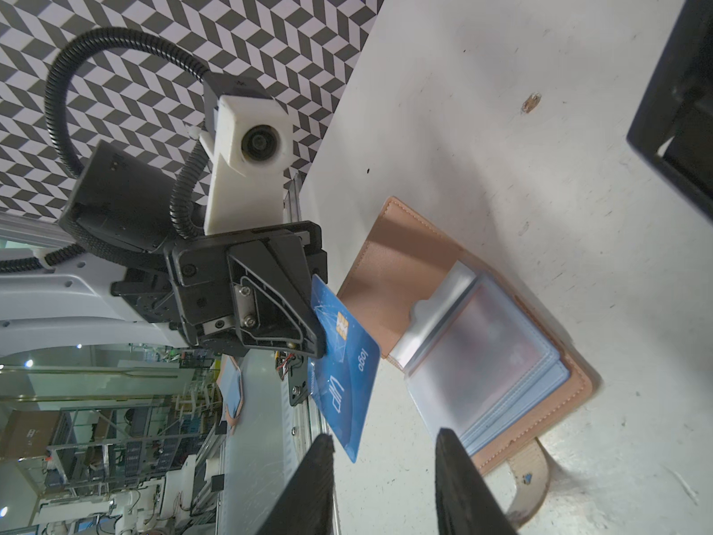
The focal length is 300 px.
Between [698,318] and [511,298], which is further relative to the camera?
[511,298]

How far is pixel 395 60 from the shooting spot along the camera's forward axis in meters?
0.324

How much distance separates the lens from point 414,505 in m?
0.195

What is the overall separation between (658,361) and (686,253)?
0.135 feet

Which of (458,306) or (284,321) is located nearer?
(284,321)

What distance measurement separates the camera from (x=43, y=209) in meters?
0.518

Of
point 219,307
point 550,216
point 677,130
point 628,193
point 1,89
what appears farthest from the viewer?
point 1,89

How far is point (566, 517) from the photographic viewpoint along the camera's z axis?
130 millimetres

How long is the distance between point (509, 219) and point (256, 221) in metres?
0.157

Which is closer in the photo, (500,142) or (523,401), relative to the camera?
(523,401)

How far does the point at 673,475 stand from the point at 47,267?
0.420m

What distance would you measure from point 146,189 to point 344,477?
0.265 metres

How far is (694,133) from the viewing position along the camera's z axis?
0.096m

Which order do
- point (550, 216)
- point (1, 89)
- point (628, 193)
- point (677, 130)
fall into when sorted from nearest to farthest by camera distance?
point (677, 130)
point (628, 193)
point (550, 216)
point (1, 89)

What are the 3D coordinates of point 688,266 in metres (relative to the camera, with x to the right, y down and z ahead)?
(0.129, 0.000, 0.116)

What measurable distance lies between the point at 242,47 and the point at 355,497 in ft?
1.692

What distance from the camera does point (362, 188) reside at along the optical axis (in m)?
0.328

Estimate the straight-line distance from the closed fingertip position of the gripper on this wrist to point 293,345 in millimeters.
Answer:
80

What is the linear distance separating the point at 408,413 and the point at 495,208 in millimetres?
145

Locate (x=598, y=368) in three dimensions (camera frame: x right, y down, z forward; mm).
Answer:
(107, 42, 132)

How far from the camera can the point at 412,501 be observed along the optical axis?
0.196 metres

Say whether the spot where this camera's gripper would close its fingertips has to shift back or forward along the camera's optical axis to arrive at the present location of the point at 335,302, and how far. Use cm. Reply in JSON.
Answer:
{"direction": "forward", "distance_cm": 4.4}

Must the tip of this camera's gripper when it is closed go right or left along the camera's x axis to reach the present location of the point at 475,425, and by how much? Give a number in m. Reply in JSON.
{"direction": "right", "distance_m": 0.068}

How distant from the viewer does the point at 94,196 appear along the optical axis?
0.612ft

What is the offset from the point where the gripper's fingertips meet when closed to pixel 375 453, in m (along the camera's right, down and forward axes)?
(0.015, 0.085, 0.140)

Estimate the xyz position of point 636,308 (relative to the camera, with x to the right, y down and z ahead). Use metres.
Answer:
(0.118, 0.016, 0.126)

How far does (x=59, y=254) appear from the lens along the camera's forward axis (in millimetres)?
259
